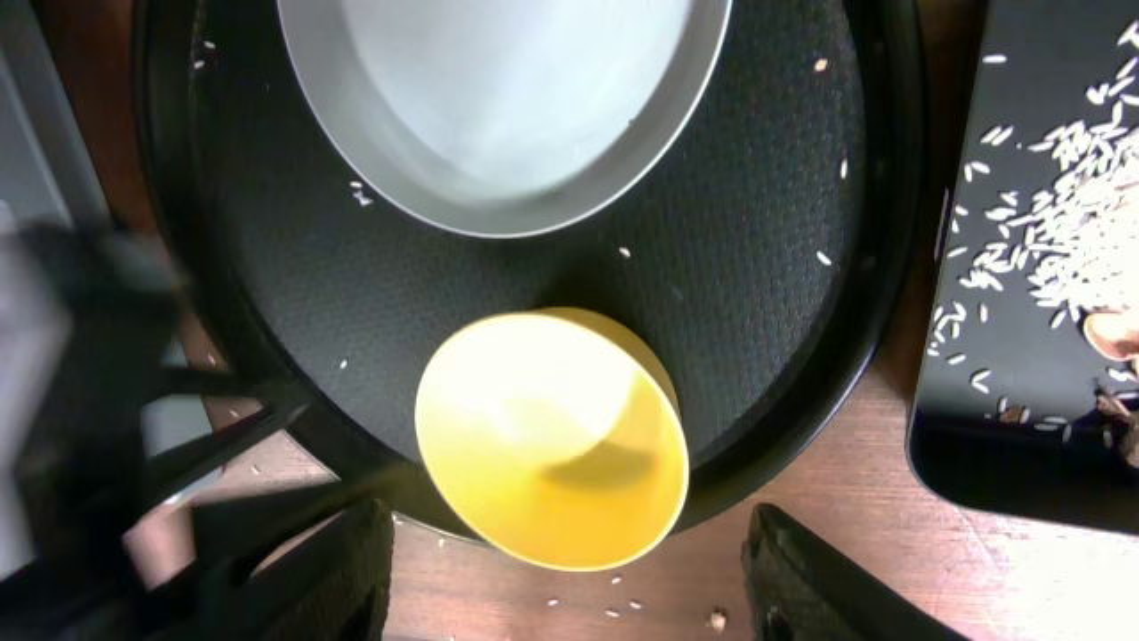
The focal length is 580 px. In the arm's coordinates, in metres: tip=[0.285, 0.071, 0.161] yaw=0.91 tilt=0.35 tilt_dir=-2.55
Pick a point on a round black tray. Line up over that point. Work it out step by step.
Round black tray: pixel (339, 287)
Spot straight below the gripper: (696, 284)
Gap right in the image ≈ -0.189 m
Gap up in the image ≈ -0.019 m
Image right, in the arm's axes = (cos(yaw), sin(yaw)) = (cos(0.91), sin(0.91)) = (0.614, 0.790)
Image up, in the arm's axes = (-sin(yaw), cos(yaw)) = (-0.790, 0.614)
Move = gap right × image right + gap up × image up = -0.189 × (0.614, 0.790) + (-0.019) × (-0.790, 0.614) = (-0.101, -0.161) m
Target = tip + move = (0.285, 0.071) + (-0.101, -0.161) = (0.184, -0.090) m
Length of the move = √((-0.101)² + (-0.161)²) = 0.190 m
Lined up already (within 0.02 m)? 0.190 ≥ 0.02, so no
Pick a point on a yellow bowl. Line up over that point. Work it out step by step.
Yellow bowl: pixel (547, 424)
Spot straight below the gripper: (696, 284)
Gap right in the image ≈ -0.067 m
Gap up in the image ≈ -0.078 m
Image right, in the arm's axes = (cos(yaw), sin(yaw)) = (cos(0.91), sin(0.91)) = (0.614, 0.790)
Image up, in the arm's axes = (-sin(yaw), cos(yaw)) = (-0.790, 0.614)
Move = gap right × image right + gap up × image up = -0.067 × (0.614, 0.790) + (-0.078) × (-0.790, 0.614) = (0.020, -0.101) m
Target = tip + move = (0.285, 0.071) + (0.020, -0.101) = (0.305, -0.030) m
Length of the move = √(0.020² + (-0.101)²) = 0.103 m
Lined up already (within 0.02 m)? 0.103 ≥ 0.02, so no
